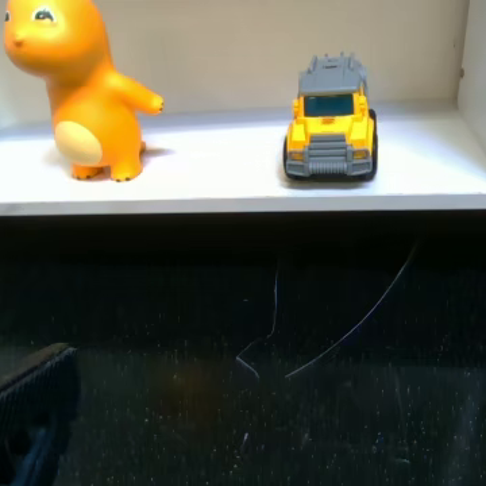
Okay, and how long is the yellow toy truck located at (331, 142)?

A ruler laid along the yellow toy truck located at (331, 142) would read about 3.2 in.

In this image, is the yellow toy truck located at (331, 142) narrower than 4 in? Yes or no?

yes

